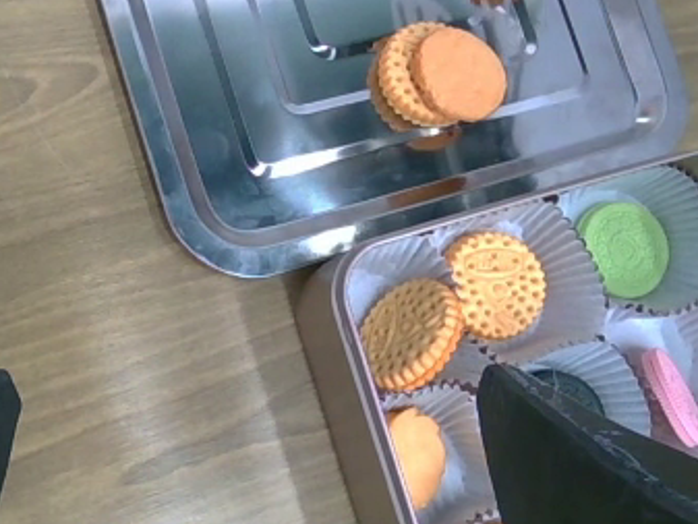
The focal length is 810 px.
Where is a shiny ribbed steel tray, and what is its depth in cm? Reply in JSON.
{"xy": [249, 17], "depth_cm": 35.8}
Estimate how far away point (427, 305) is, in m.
0.320
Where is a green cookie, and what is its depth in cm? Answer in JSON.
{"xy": [626, 239], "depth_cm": 37.1}
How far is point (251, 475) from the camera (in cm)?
33.3
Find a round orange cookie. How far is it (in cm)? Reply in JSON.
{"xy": [498, 270], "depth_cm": 35.1}
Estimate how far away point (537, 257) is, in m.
0.358
